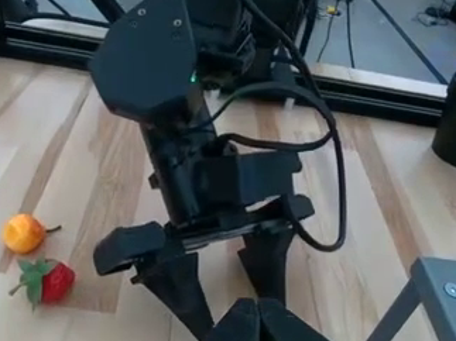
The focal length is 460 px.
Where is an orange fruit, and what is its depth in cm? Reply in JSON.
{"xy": [26, 231], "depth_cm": 36.4}
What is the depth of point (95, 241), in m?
0.400
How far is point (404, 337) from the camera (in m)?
0.382
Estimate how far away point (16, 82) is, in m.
0.578
